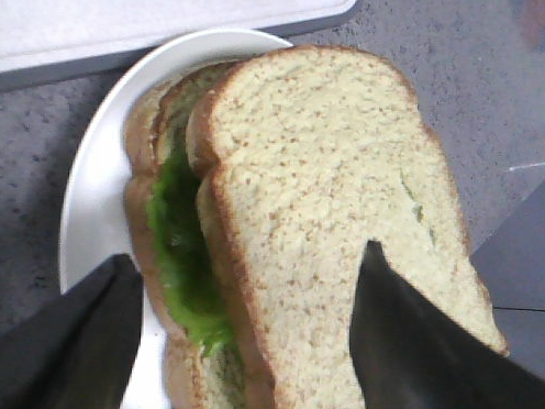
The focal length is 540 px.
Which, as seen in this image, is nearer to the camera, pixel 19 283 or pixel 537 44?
pixel 19 283

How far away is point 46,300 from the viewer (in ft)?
0.589

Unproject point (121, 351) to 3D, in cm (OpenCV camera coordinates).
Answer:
(-3.0, 2.9, 10.7)

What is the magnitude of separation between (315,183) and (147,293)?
0.074 meters

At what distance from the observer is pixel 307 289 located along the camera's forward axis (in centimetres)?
18.3

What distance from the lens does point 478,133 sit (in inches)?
16.03

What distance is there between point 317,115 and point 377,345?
10.3 cm

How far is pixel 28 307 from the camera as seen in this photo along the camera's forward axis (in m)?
0.176

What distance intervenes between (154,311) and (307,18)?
0.539ft

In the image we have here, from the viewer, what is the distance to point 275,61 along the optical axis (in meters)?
0.186

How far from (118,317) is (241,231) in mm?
72

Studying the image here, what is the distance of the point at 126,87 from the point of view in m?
0.185

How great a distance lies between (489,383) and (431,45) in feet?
1.096

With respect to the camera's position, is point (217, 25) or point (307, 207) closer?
point (307, 207)

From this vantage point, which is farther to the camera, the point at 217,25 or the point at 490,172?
the point at 490,172

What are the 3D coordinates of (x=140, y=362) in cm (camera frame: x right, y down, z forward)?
(-4.8, 5.7, 19.8)

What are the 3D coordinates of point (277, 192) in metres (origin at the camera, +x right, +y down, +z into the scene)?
(0.002, -0.004, 0.179)

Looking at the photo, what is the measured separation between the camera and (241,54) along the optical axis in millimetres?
228

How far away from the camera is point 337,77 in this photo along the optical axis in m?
0.199

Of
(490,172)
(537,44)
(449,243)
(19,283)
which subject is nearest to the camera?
(19,283)

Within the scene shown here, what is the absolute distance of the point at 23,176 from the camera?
17.7cm

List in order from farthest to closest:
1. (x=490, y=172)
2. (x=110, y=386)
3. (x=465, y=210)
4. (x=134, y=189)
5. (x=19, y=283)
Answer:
(x=490, y=172) → (x=465, y=210) → (x=134, y=189) → (x=19, y=283) → (x=110, y=386)

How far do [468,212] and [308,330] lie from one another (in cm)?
24.1
